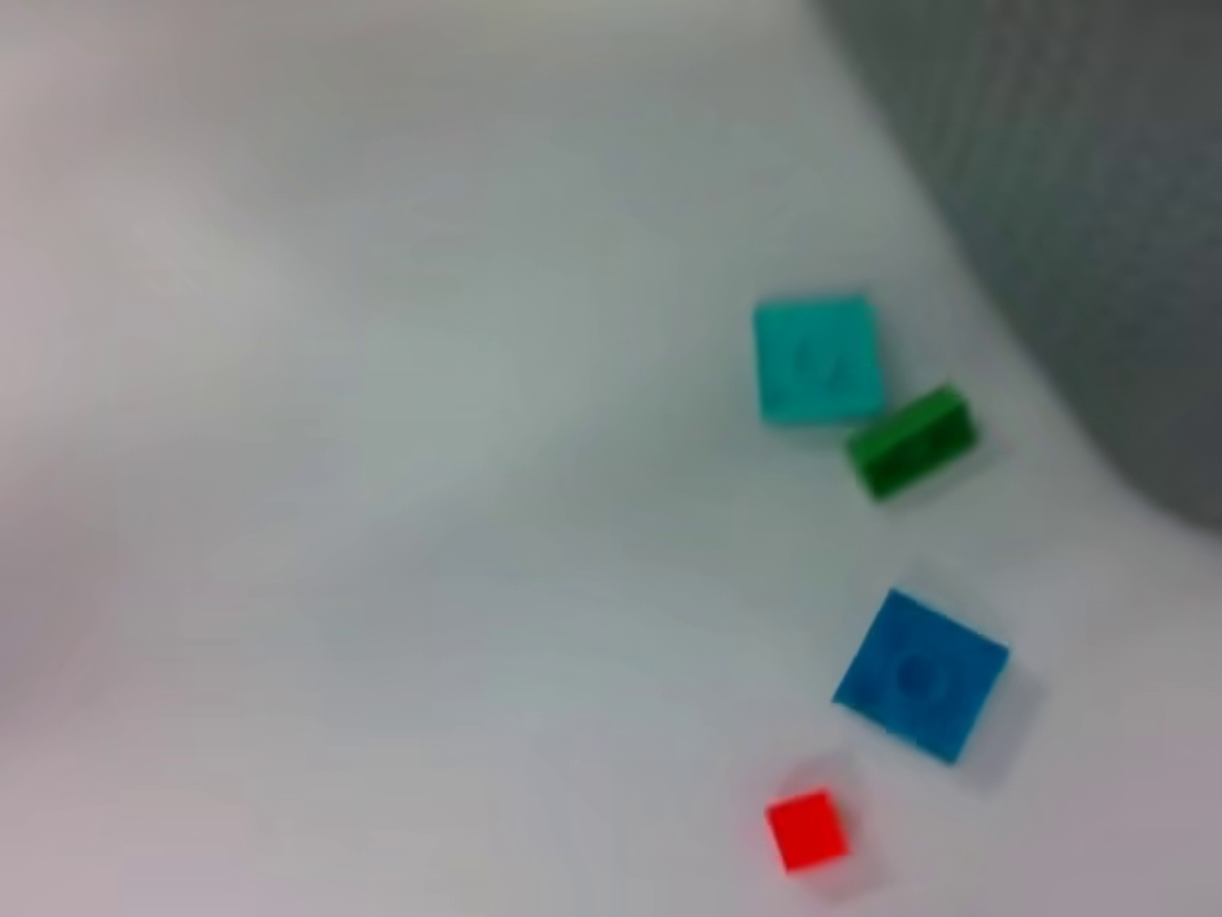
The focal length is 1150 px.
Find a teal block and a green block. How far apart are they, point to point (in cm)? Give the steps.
Teal block: pixel (818, 358), depth ≈ 30.7 cm
Green block: pixel (913, 438), depth ≈ 29.6 cm
Offset in the image plane ≈ 3.1 cm
Depth offset = 30.7 - 29.6 = 1.1 cm
Total distance = √(offset in the image plane² + depth offset²) = √(3.1² + 1.1²) = 3.3 cm
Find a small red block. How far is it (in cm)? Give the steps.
Pixel: (806, 833)
Opposite edges: (776, 841), (843, 818)
Size in pixels = √((843 - 776)² + (841 - 818)²) = 71 px
Actual size ≈ 1.7 cm
Distance from the camera = focal length · actual size / size in pixels = 1150 · 1.7 / 71 = 27.5 cm
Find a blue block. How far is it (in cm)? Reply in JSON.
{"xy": [923, 675], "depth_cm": 28.1}
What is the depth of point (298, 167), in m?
0.354
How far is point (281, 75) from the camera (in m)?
0.365
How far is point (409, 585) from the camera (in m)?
0.311
